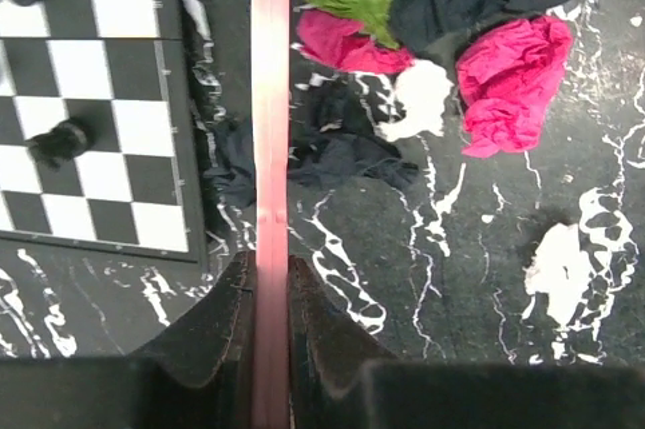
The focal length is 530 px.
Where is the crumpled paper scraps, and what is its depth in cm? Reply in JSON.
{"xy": [503, 80], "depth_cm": 25.1}
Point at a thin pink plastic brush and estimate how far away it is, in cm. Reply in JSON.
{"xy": [270, 80], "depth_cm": 13.5}
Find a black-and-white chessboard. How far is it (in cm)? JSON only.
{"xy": [22, 54], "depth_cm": 32.0}
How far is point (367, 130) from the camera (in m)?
0.31
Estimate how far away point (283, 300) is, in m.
0.12
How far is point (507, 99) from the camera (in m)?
0.25
